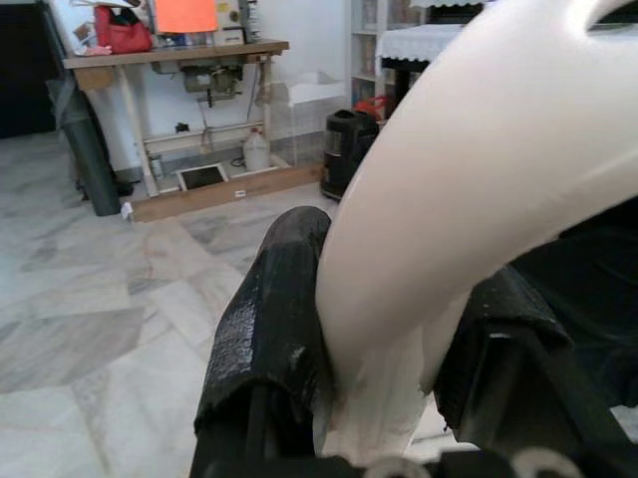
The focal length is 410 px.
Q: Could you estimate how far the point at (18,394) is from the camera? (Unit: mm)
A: 1025
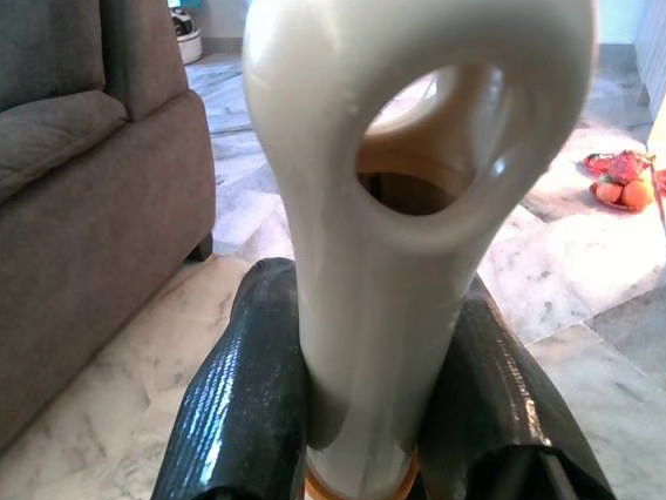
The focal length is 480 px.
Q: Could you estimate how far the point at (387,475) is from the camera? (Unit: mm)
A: 84
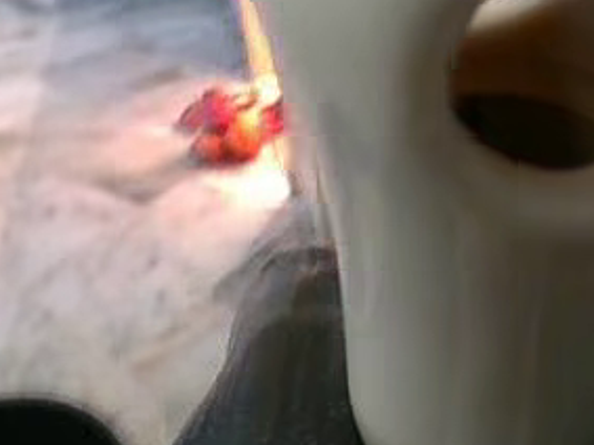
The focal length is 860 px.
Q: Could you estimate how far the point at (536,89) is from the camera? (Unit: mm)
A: 61
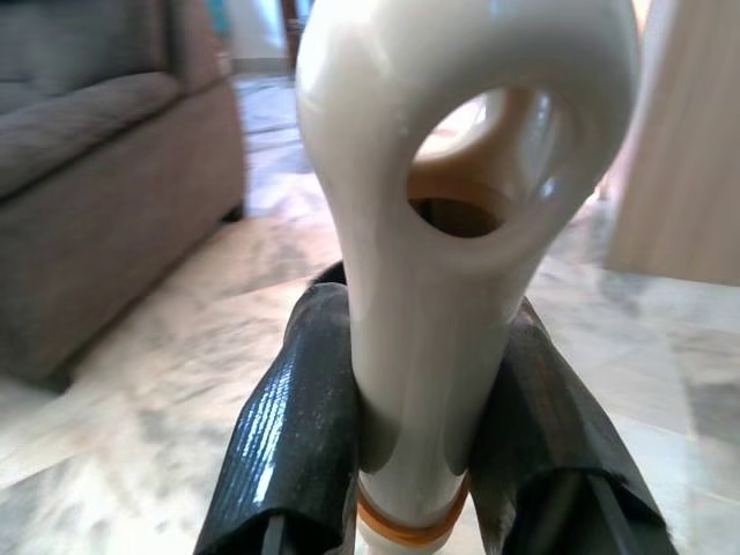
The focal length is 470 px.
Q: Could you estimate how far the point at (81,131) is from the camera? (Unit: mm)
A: 944
